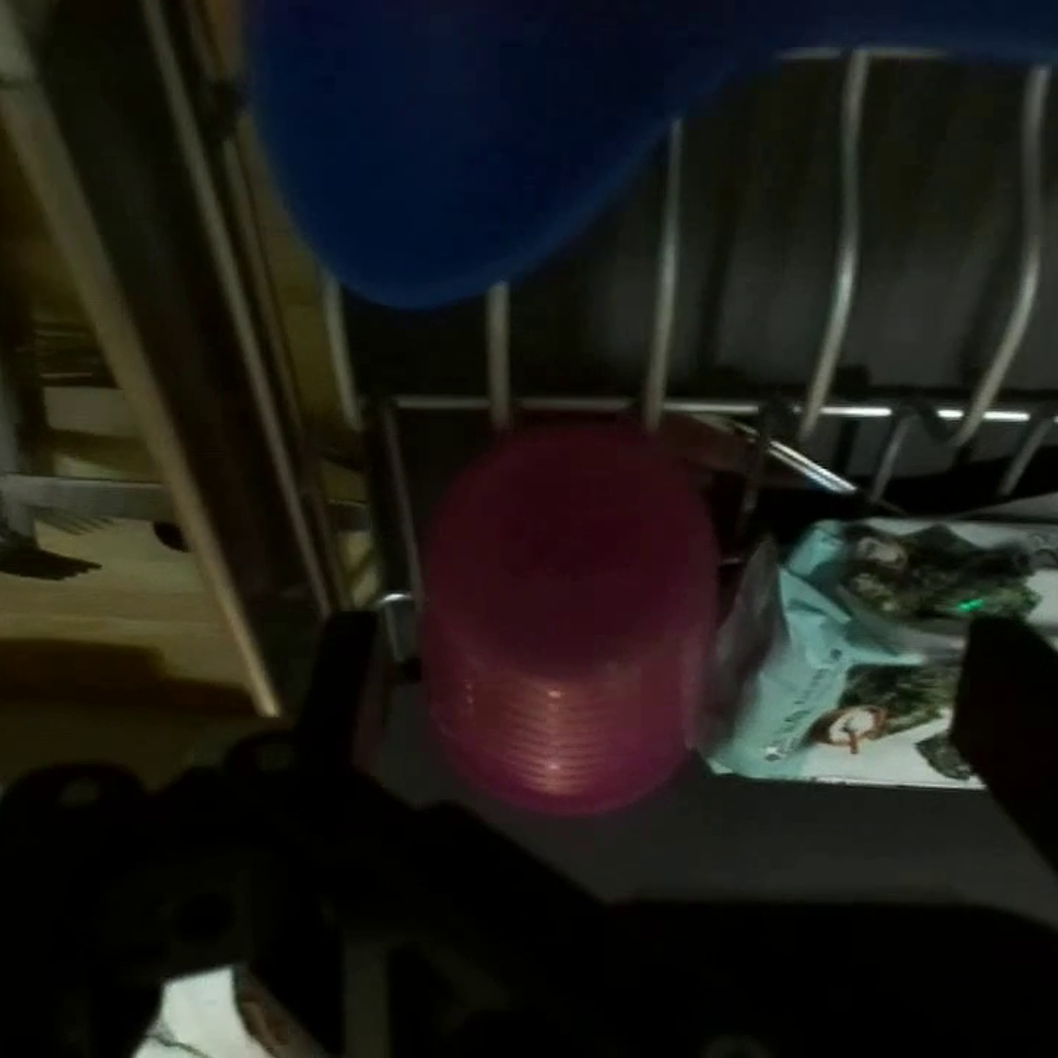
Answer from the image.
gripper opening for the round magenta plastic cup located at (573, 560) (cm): 5.8
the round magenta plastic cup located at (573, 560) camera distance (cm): 20.8
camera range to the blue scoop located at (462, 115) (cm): 16.3
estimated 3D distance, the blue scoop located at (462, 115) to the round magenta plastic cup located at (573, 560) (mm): 85
